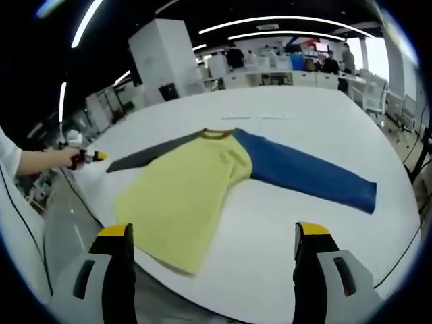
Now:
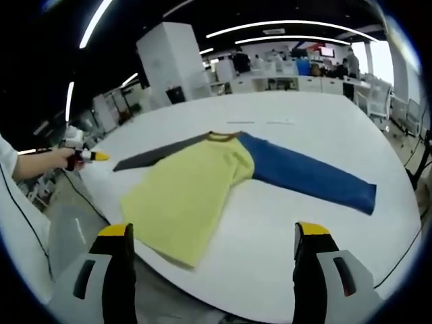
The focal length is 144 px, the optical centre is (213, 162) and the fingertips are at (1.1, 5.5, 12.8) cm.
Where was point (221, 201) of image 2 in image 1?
[218, 201]
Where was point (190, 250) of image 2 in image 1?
[189, 253]
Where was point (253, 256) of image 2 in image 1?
[254, 260]
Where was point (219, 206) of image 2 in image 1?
[217, 206]
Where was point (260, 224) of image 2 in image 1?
[260, 226]
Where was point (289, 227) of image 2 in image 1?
[290, 228]
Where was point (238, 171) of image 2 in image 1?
[235, 170]
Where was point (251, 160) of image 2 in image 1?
[248, 158]
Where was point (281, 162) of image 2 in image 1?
[279, 160]
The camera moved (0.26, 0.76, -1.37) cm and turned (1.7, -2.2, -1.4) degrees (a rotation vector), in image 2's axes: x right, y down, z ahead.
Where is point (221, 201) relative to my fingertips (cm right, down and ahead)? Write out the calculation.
In image 1: (218, 201)
Lens distortion: small
Corrected for the turn = (218, 201) rotated by (-1.7, 2.2, 1.4) degrees = (223, 206)
Disparity in y = 206 - 201 = 5 px, too small to triangulate
Estimated depth ≈ 27.1 cm
Right of the camera ≈ 1.5 cm
Down from the camera ≈ 7.5 cm
Offset = (right, down, depth) - fingertips = (1.5, 7.5, 27.1) - (1.1, 5.5, 12.8) = (0.4, 2.0, 14.3) cm
Would the fingertips close on that exact spot? no
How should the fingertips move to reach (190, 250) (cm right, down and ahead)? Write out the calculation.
In image 1: (189, 253)
Lens distortion: too large to triangulate
Estimated depth ≈ 20.5 cm
Right of the camera ≈ -3.8 cm
Down from the camera ≈ 14.6 cm
Offset = (right, down, depth) - fingertips = (-3.8, 14.6, 20.5) - (1.1, 5.5, 12.8) = (-4.9, 9.1, 7.7) cm
Would the fingertips close on that exact spot? no
